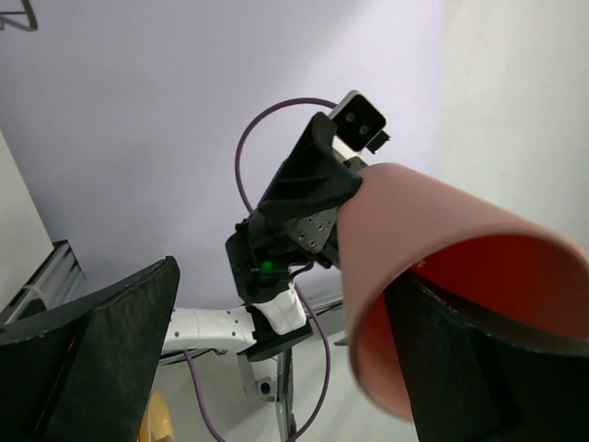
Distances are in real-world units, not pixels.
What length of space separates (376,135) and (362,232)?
0.208m

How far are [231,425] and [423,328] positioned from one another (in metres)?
1.126

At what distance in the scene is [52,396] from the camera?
0.240 ft

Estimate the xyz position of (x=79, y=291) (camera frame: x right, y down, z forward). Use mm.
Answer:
(-410, 131, 686)

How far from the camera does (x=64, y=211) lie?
66.3 centimetres

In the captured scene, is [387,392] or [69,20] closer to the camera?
[387,392]

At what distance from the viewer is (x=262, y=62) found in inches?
26.63

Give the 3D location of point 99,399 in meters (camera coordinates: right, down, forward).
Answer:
(-0.049, 0.045, 0.090)

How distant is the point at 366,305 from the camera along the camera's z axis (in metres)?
0.119

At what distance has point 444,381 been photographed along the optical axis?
8.8cm

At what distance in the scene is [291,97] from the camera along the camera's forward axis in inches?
28.14

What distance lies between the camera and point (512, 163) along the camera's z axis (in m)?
1.085

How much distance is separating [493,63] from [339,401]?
41.09 inches

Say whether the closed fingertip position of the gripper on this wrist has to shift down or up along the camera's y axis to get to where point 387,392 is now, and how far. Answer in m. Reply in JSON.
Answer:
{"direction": "down", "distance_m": 0.049}

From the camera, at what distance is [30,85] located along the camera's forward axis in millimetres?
581

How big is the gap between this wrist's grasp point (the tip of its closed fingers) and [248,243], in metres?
0.257

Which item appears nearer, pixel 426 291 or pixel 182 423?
pixel 426 291

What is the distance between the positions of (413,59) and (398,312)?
787mm

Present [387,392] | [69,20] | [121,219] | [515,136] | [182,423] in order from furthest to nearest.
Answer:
[515,136], [182,423], [121,219], [69,20], [387,392]

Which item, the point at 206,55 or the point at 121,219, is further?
the point at 121,219

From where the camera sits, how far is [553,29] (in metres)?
0.962

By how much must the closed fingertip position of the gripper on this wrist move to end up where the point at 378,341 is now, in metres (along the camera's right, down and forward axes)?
(0.042, 0.032, 0.003)

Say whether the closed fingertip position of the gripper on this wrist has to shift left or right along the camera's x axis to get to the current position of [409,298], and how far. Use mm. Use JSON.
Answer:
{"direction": "right", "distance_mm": 43}

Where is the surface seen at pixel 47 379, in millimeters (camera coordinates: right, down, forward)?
(-49, 31, 72)

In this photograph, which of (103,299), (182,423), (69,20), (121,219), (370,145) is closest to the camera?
(103,299)

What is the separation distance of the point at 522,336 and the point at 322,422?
1166 mm

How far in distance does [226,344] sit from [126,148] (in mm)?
397
